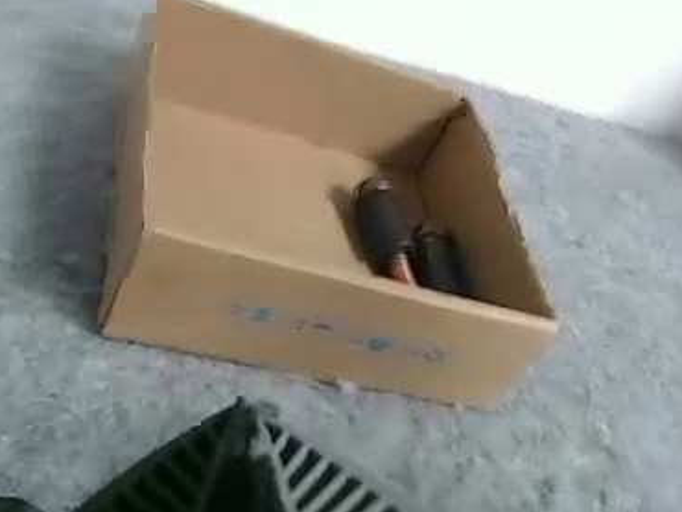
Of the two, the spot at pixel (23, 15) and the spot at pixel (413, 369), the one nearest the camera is the spot at pixel (413, 369).
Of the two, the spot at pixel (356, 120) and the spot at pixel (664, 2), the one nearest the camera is the spot at pixel (356, 120).
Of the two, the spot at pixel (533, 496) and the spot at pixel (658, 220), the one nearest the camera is the spot at pixel (533, 496).
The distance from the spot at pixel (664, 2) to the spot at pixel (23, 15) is 0.377 m.
